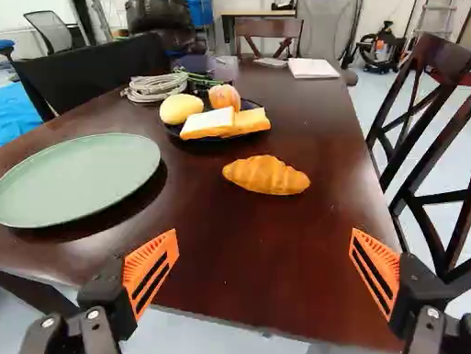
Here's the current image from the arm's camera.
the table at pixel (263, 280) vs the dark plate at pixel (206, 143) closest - the table
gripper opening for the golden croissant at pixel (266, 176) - 60mm
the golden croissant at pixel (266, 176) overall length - 139mm
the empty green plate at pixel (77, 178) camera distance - 354mm
